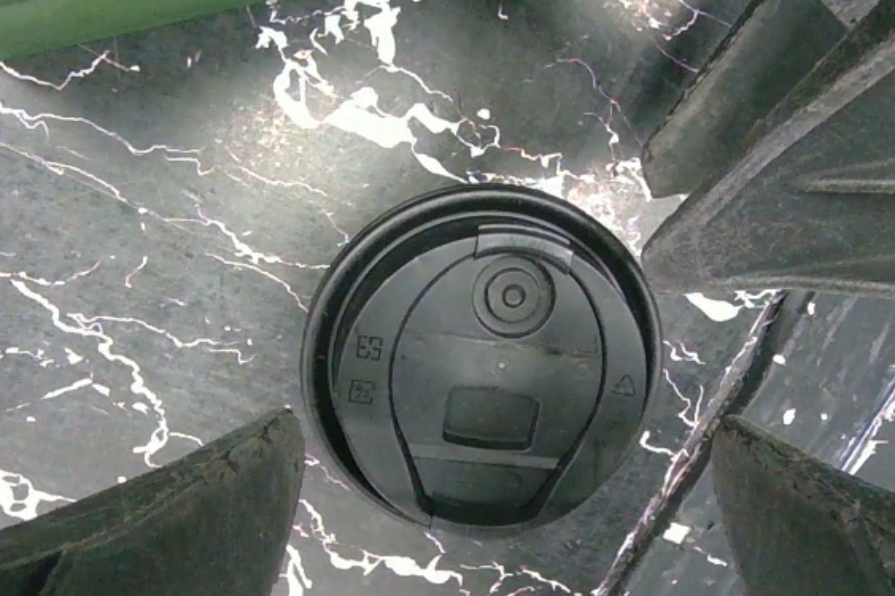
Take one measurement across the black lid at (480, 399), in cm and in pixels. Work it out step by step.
Actual size ~ 8.0 cm
Edges: (480, 186), (480, 531)
Size in pixels = 531 - 186 = 345 px
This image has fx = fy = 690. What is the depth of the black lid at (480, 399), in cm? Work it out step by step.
Depth = focal length * actual size / size in pixels = 690 * 8.0 / 345 = 16.0 cm
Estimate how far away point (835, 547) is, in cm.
9.0
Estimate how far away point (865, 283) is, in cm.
12.7
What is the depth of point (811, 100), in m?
0.107
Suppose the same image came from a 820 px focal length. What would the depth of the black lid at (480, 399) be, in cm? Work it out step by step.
Depth = focal length * actual size / size in pixels = 820 * 8.0 / 345 = 19.0 cm
